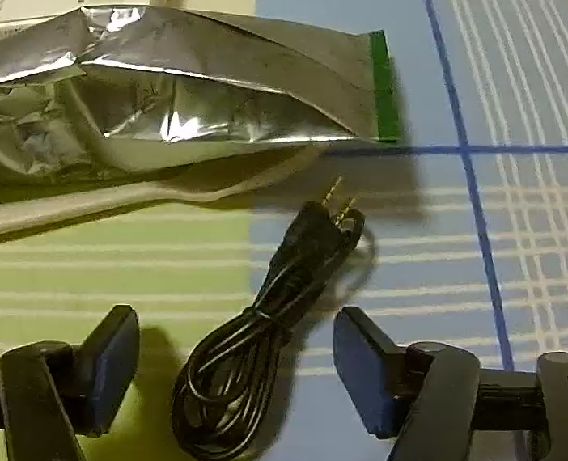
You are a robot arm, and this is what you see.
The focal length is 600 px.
Query: How far away does the silver foil pouch @ (x=121, y=109) sit from the point where this was shot?
a) 16.8 cm
b) 8.1 cm
Result: a
Query: distance camera the spot at (x=416, y=290)
a) 11.3 cm
b) 7.1 cm
c) 4.4 cm
d) 18.3 cm
Result: d
Query: Depth order question: does the spot at (x=417, y=83) come after the spot at (x=83, y=128) going away from the camera?
a) Yes
b) No
Result: a
Query: Give me the range from the camera to the white spoon @ (x=82, y=210).
a) 2.0 cm
b) 9.1 cm
c) 19.4 cm
d) 4.3 cm
Result: c
